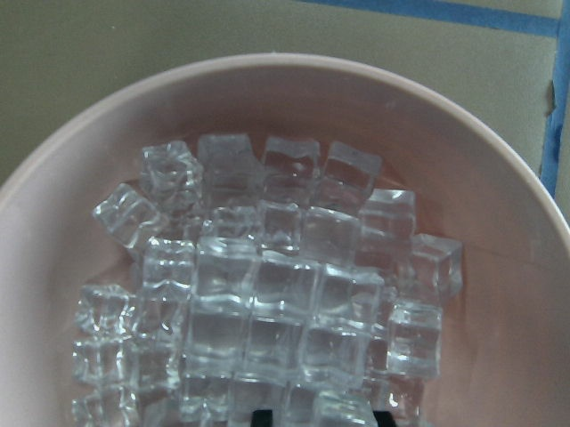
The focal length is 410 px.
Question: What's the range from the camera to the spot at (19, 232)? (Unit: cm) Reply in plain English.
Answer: Roughly 12.6 cm.

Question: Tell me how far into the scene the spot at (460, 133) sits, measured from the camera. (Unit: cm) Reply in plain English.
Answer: 12.9 cm.

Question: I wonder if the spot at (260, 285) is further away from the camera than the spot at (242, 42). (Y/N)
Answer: N

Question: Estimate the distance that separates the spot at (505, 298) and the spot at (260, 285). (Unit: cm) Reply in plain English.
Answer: It's about 9.6 cm.

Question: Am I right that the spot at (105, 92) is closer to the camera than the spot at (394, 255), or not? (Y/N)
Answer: N

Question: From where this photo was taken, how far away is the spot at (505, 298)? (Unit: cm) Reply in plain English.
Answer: The spot at (505, 298) sits about 16.0 cm away.

